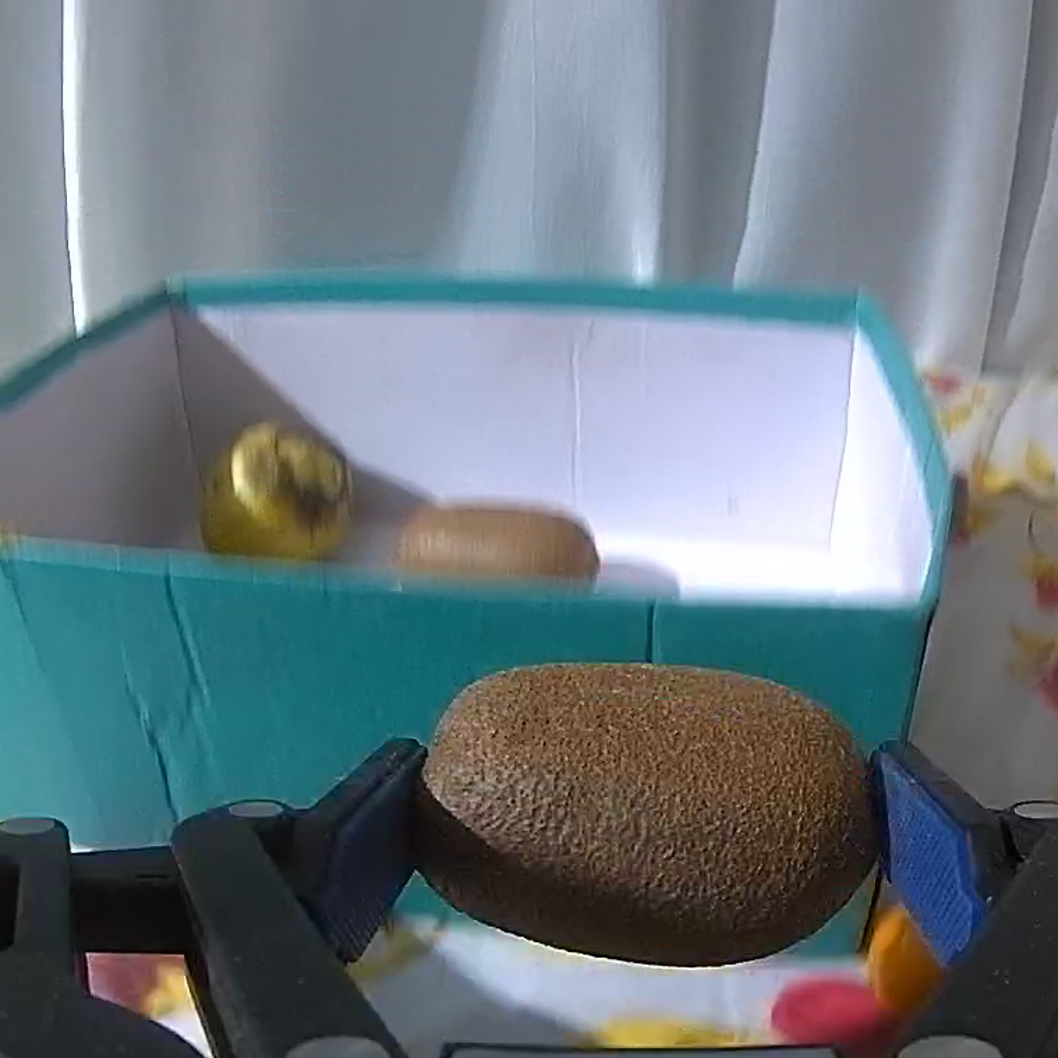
### Tell me whether the brown kiwi has to head closer to the camera or farther from the camera to reach the teal box at pixel (297, 673).
farther

### With respect to the teal box at pixel (297, 673), is the brown kiwi on the right or the left as seen in the photo?
right

